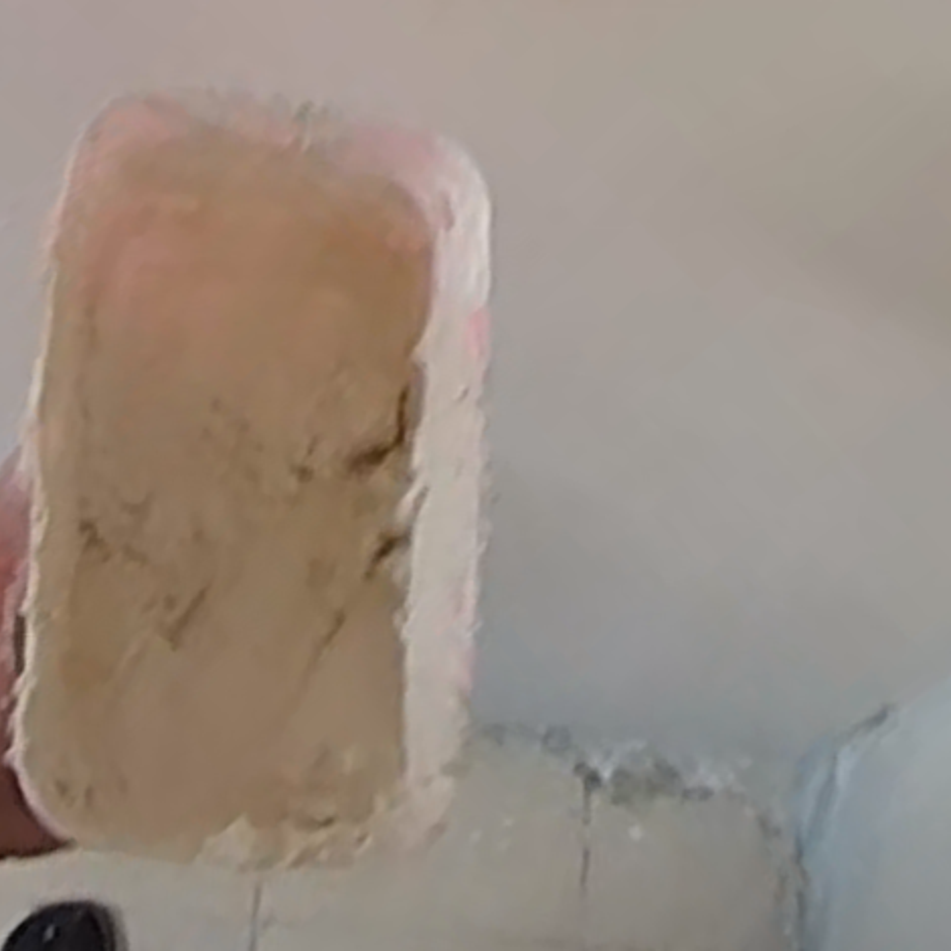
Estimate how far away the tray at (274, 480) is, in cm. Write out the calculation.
Opposite edges: (269, 103), (235, 867)
Actual span ≈ 19.7 cm
Span in pixels = √((269 − 235)² + (867 − 103)²) = 765 px
Focal length ≈ 1580 px
Depth = focal length × actual span ÷ span in pixels = 1580 × 19.7 ÷ 765 = 40.7 cm
